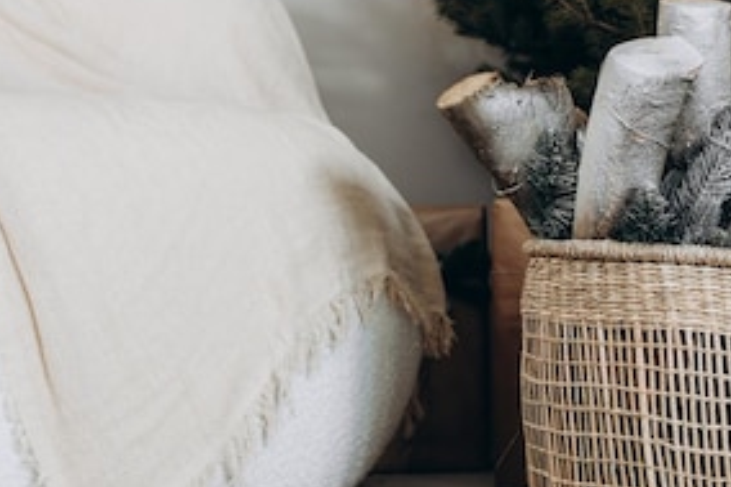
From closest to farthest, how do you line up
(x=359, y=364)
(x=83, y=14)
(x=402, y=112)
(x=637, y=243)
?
(x=637, y=243) < (x=359, y=364) < (x=83, y=14) < (x=402, y=112)

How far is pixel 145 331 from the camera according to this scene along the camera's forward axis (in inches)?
53.0

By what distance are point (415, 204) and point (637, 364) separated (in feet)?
3.22

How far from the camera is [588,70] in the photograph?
1.76m

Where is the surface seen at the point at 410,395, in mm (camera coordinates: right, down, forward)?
(45, 150, 1559)

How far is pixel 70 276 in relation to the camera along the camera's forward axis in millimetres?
1314

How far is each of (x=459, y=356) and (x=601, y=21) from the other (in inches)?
19.5

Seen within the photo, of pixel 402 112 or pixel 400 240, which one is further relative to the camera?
pixel 402 112

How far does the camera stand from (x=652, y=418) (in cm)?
120

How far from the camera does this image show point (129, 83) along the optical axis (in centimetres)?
187

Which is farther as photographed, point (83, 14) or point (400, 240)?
point (83, 14)

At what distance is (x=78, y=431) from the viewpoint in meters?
1.30

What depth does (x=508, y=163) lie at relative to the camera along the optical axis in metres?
1.33

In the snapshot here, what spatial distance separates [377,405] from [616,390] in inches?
12.7

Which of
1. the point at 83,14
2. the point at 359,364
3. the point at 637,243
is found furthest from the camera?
the point at 83,14

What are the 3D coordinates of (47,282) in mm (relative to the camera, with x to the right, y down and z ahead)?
(-258, 31, 1299)

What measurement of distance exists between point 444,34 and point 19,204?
1.14m

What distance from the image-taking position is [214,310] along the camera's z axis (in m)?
1.38

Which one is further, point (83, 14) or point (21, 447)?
point (83, 14)

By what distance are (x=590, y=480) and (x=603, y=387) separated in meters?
0.08

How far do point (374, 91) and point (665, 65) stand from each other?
1.13 meters

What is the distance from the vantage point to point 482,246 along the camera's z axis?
6.57 feet

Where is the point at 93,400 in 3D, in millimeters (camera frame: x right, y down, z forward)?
(-222, 129, 1315)
